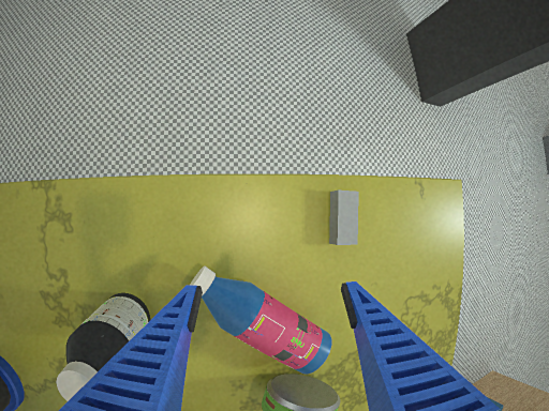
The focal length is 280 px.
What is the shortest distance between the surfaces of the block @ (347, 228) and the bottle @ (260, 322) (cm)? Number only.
8.7
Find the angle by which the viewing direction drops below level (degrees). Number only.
75
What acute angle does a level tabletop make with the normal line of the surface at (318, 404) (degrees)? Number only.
2
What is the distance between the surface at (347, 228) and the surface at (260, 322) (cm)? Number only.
14.3
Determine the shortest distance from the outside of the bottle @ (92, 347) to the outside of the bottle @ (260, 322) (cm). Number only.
5.4
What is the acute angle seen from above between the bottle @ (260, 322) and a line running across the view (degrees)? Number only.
37
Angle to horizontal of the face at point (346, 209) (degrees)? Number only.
0
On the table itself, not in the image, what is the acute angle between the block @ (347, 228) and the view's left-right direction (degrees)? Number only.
88
